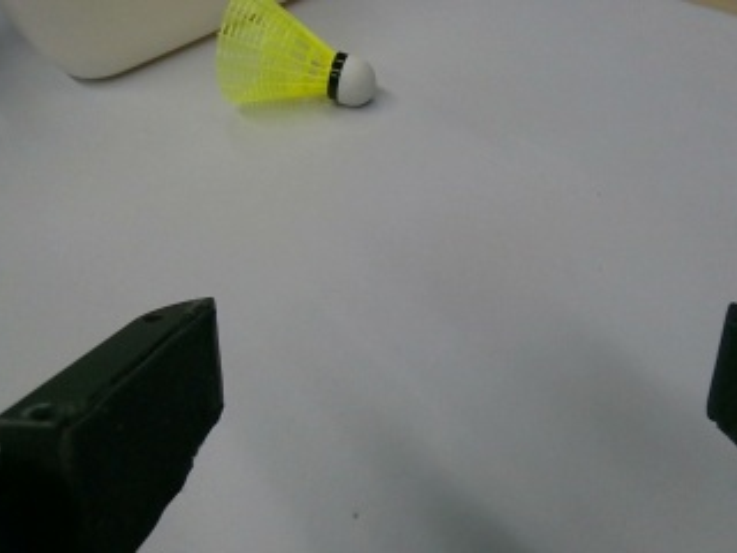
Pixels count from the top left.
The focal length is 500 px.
* **range to point x=537, y=466:** 6 inches
* **point x=240, y=111 or point x=629, y=514 in front:** point x=629, y=514
* **the shuttlecock @ x=286, y=56 depth from viewpoint:** 11 inches
* **distance camera to point x=510, y=404:** 7 inches
* **point x=259, y=28 camera distance:** 11 inches
* **distance from point x=378, y=323 to point x=259, y=28:** 7 inches
* **viewer distance to point x=378, y=323:** 8 inches
* **Distance (the shuttlecock @ x=286, y=56, point x=510, y=404):** 9 inches
